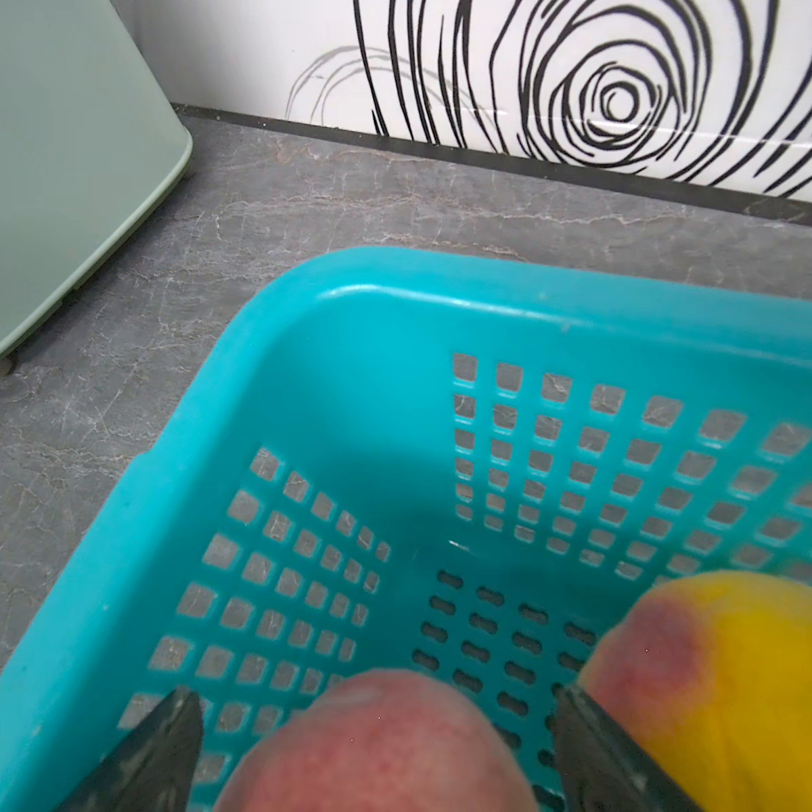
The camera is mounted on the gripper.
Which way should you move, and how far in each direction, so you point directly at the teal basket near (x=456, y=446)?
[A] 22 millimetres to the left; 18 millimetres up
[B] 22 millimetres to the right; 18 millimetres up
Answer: [B] 22 millimetres to the right; 18 millimetres up
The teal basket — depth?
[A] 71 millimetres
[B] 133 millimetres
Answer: [B] 133 millimetres
